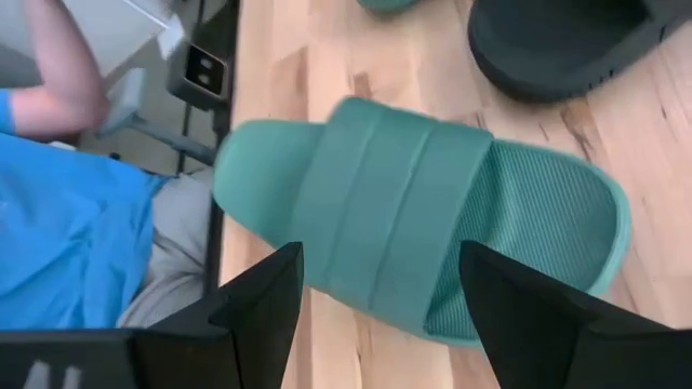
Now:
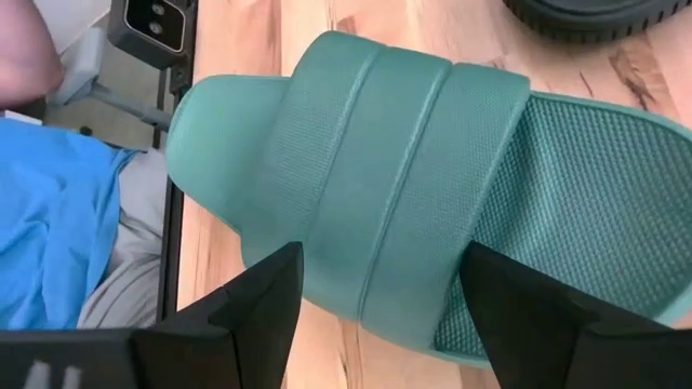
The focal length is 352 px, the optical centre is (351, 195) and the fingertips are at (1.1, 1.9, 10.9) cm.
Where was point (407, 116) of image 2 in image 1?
[404, 160]
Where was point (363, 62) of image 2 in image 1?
[374, 120]
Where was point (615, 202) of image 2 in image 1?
[557, 222]
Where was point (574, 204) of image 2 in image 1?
[530, 223]
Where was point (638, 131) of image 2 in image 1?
[568, 170]
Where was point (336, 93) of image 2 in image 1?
[354, 143]
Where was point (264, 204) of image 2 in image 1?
[300, 223]
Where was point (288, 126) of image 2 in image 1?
[319, 168]
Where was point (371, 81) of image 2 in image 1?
[379, 134]
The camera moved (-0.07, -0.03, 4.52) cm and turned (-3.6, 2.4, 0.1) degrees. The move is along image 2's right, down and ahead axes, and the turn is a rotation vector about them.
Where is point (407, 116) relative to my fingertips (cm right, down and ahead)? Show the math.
Match in image 1: (404, 160)
Lens distortion: small
With the camera's turn undone = (404, 160) rotated by (3.6, -2.4, -0.1) degrees = (389, 138)
Shift in y = 138 - 116 = 22 px
Pixels from centre = 138 - 195 = -57 px
Depth = (focal length * move down - pixels from centre * move ahead) / shift = (352 * (-0.03) - (-57) * 4.52) / 22 = (-10.56 - (-257.64)) / 22 = 247.08 / 22 = 11.2 cm
Right of the camera = (x - centre x) * depth / focal length = (407 - 351) * 11.2 / 352 = 1.8 cm
Down from the camera = (y - centre y) * depth / focal length = (116 - 195) * 11.2 / 352 = -2.5 cm
Offset = (right, down, depth) - fingertips = (1.8, -2.5, 11.2) - (1.1, 1.9, 10.9) = (0.7, -4.4, 0.3) cm
Would the fingertips close on that exact spot? no
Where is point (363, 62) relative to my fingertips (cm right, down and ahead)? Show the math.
Match in image 1: (374, 120)
Lens distortion: small
With the camera's turn undone = (374, 120) rotated by (3.6, -2.4, -0.1) degrees = (359, 97)
Shift in y = 97 - 62 = 35 px
Pixels from centre = 97 - 195 = -98 px
Depth = (focal length * move down - pixels from centre * move ahead) / shift = (352 * (-0.03) - (-98) * 4.52) / 35 = (-10.56 - (-442.96)) / 35 = 432.4 / 35 = 12.4 cm
Right of the camera = (x - centre x) * depth / focal length = (363 - 351) * 12.4 / 352 = 0.4 cm
Down from the camera = (y - centre y) * depth / focal length = (62 - 195) * 12.4 / 352 = -4.7 cm
Offset = (right, down, depth) - fingertips = (0.4, -4.7, 12.4) - (1.1, 1.9, 10.9) = (-0.7, -6.6, 1.5) cm
Would the fingertips close on that exact spot? no
